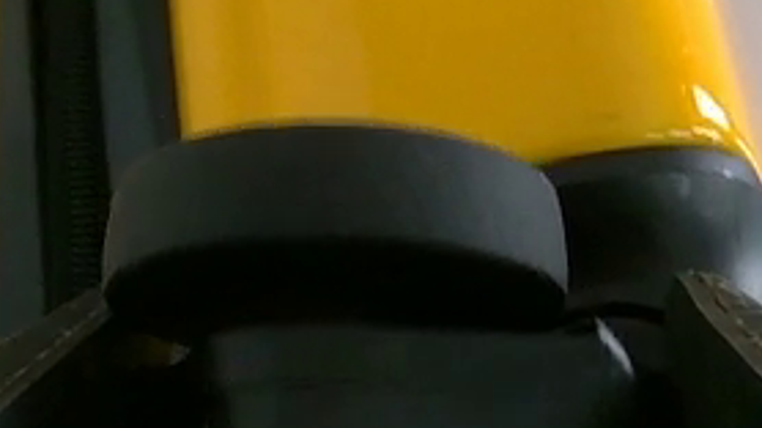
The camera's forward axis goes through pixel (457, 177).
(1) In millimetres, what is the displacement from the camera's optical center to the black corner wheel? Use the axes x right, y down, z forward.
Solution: (-12, 5, 110)
